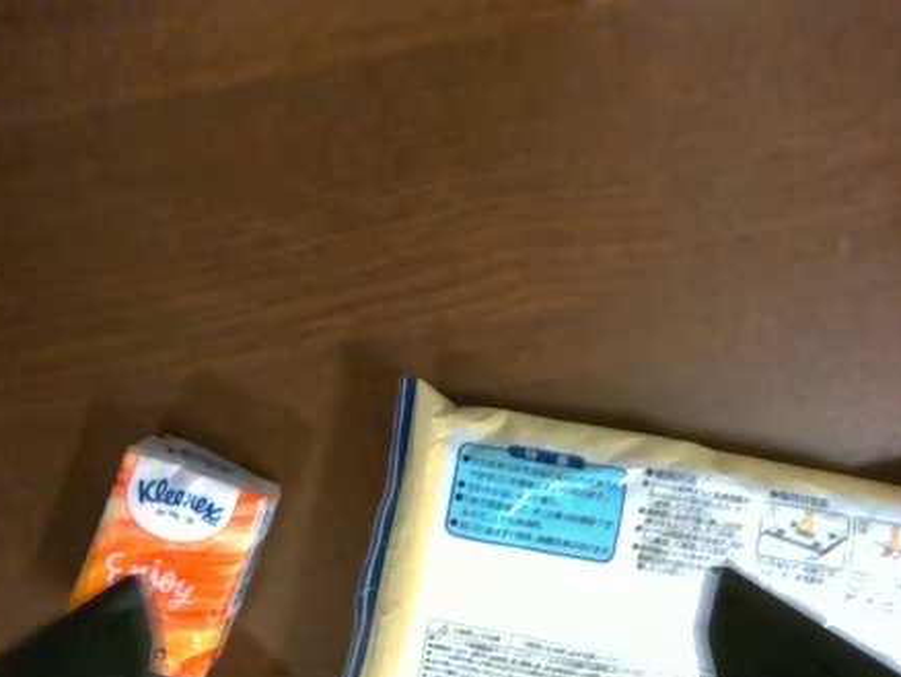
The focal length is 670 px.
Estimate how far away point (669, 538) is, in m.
0.23
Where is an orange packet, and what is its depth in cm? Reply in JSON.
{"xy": [188, 515], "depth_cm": 22.7}
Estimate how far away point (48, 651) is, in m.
0.07
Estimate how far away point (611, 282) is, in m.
0.26
